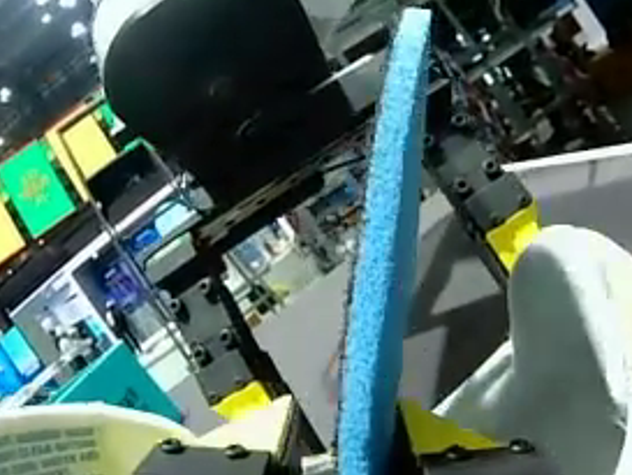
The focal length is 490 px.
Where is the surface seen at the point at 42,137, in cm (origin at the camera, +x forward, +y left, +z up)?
(616.5, 394.9, 137.2)

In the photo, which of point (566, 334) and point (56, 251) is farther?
point (56, 251)

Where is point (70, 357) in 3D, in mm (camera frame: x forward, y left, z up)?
(5411, 3053, -1489)

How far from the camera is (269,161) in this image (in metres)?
0.18

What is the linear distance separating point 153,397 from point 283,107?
562 mm

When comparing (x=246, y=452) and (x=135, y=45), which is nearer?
(x=246, y=452)

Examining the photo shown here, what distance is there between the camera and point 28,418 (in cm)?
9.1

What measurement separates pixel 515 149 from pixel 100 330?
17.523 feet

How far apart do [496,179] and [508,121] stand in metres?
2.61

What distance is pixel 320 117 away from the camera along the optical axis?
0.17m

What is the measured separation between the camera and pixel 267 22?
136mm

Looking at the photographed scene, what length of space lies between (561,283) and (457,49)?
248.4 centimetres

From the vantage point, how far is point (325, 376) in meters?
0.47

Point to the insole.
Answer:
(378, 274)

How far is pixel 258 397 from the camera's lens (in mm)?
153

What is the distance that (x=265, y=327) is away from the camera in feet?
2.90

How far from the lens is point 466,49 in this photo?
2.29 metres

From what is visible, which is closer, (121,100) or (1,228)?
(121,100)
